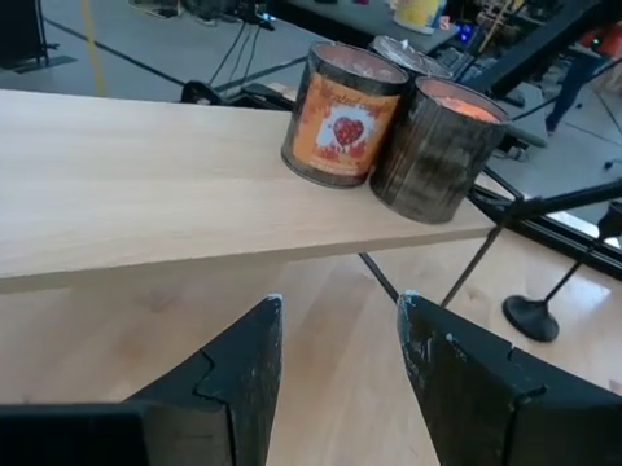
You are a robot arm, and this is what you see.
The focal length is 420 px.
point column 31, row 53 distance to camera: 2530 millimeters.
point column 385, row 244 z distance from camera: 302 millimeters.
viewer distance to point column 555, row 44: 605 millimeters.
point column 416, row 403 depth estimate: 373 millimeters.
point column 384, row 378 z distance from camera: 383 millimeters.
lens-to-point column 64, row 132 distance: 281 millimeters.
